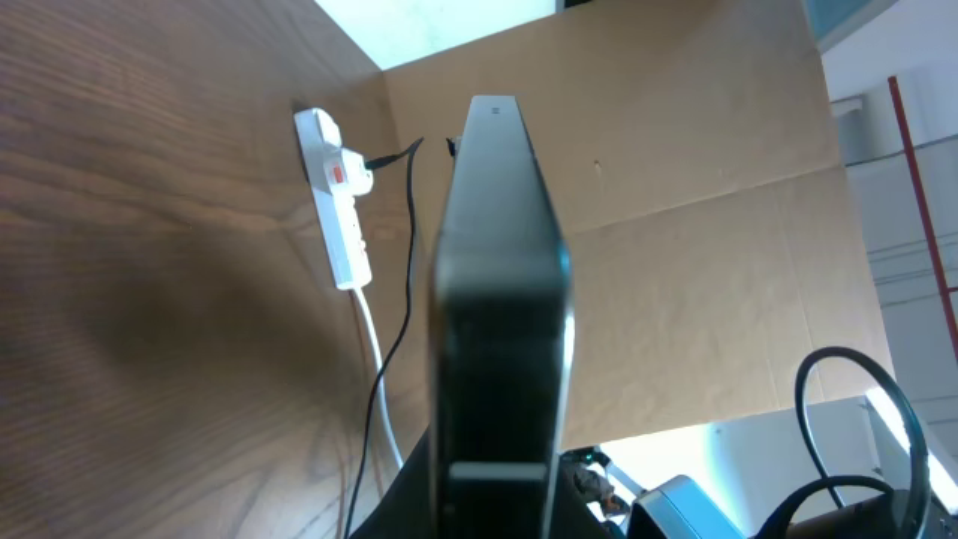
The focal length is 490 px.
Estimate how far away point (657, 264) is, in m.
0.92
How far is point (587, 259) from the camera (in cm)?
93.8
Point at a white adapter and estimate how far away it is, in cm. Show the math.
Location: (337, 174)
Endpoints: (323, 112), (368, 282)
Span in pixels = √((368 - 323)² + (282 - 112)²) = 176 px
True span ≈ 20.1 cm
Distance from the camera = focal length × true span / span in pixels = 490 × 20.1 / 176 = 56.0 cm
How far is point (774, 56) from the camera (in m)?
0.88
